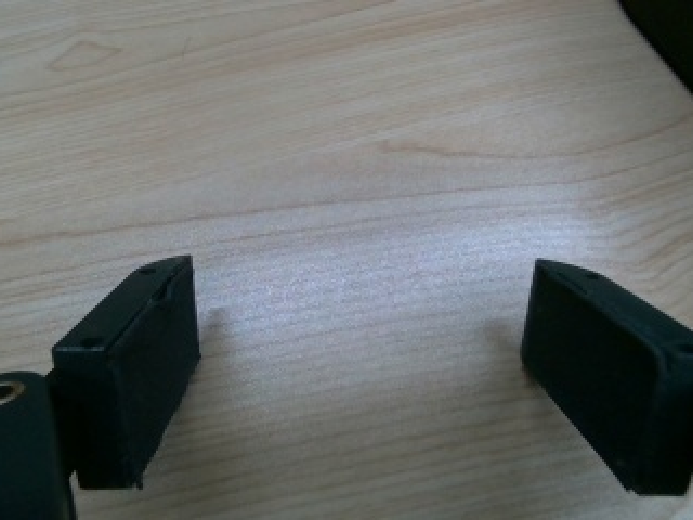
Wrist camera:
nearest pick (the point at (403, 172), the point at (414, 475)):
the point at (414, 475)
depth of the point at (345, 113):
13.0 cm
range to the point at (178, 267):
8.2 cm
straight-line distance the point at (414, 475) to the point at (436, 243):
5.2 cm
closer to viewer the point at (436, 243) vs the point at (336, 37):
the point at (436, 243)
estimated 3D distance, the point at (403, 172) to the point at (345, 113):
2.4 cm
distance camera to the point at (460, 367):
10.3 cm
